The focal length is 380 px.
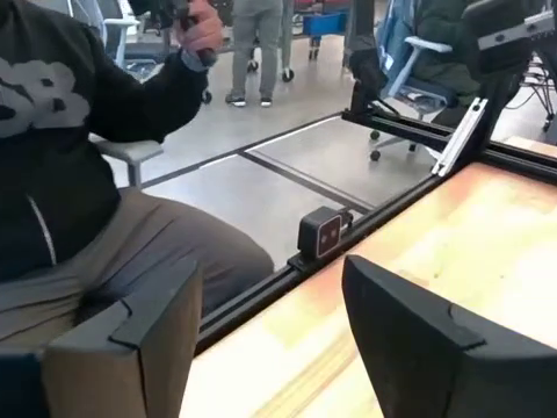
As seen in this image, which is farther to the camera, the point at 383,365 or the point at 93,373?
the point at 383,365

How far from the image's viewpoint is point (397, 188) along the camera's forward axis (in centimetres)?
226.2

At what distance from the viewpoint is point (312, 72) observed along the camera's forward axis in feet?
14.701

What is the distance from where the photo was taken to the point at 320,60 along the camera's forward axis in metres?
4.983

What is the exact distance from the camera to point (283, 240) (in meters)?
1.767

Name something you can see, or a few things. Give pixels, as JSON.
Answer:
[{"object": "seated person", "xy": [23, 174]}]

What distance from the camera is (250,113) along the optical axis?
10.632 ft

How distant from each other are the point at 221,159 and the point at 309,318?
2.194 m

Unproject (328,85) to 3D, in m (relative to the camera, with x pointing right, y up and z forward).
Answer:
(0.521, 1.306, 4.038)

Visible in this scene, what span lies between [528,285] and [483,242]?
77 mm

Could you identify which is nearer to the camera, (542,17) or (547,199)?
(542,17)

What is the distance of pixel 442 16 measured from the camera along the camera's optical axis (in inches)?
81.80

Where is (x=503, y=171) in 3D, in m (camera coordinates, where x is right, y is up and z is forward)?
(0.380, 0.064, 0.678)

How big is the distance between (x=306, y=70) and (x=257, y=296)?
455.3cm

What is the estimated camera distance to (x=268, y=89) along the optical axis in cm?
342.1

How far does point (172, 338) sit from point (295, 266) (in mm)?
363

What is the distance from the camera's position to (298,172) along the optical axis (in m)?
2.367

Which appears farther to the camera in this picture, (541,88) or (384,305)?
(541,88)
